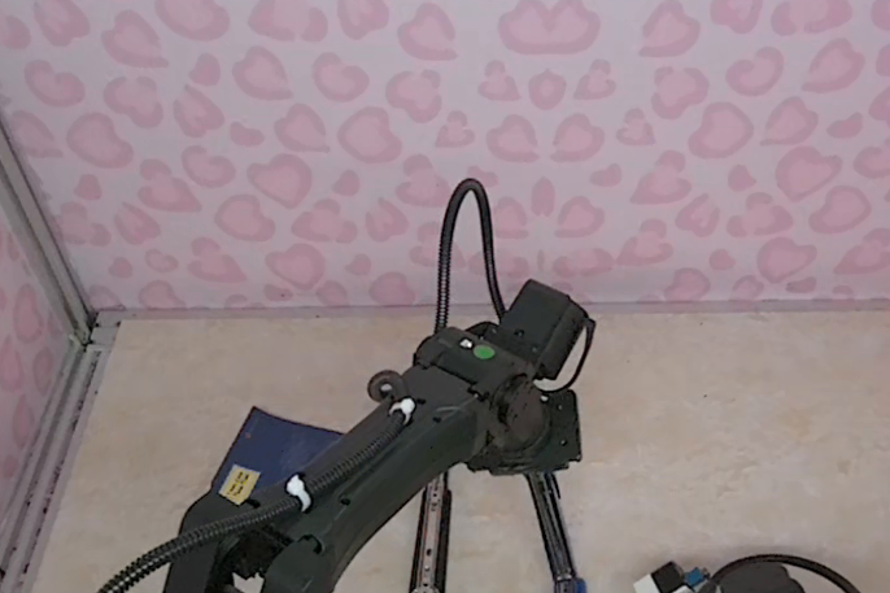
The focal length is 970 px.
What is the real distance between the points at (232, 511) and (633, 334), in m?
0.748
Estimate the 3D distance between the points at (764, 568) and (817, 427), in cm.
35.7
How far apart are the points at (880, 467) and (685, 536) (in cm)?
25.0
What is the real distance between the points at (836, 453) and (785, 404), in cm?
8.6
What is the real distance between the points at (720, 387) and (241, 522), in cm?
74.1
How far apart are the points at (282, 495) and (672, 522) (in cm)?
57.5
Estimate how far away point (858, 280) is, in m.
1.239
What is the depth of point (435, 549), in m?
0.979
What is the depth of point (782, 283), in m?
1.248
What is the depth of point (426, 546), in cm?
98.5
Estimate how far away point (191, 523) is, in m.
0.548
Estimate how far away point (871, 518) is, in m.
1.039
